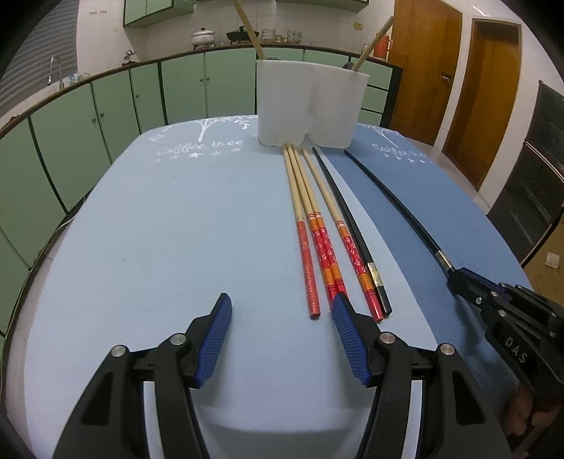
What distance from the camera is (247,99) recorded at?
1555mm

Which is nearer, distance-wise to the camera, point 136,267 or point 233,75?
point 136,267

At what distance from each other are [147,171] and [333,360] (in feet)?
0.924

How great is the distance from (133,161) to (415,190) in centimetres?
39.6

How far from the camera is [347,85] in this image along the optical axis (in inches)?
8.58

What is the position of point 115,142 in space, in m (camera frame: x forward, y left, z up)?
(1.077, 1.188, 0.695)

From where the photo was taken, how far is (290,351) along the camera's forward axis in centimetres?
10.9

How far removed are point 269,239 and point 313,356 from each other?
90 millimetres

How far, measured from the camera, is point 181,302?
0.402 ft

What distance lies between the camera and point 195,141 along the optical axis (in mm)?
284

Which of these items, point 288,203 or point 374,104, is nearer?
point 288,203

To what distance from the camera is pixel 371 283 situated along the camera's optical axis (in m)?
0.139

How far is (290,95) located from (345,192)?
0.142 meters

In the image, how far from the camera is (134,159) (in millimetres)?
252

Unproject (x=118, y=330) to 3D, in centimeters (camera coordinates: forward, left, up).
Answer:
(10.2, 10.7, -5.9)

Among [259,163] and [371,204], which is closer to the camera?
[371,204]

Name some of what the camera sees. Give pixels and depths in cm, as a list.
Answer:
- white holder [315,102]: 24.3 cm

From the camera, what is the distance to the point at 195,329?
83 mm
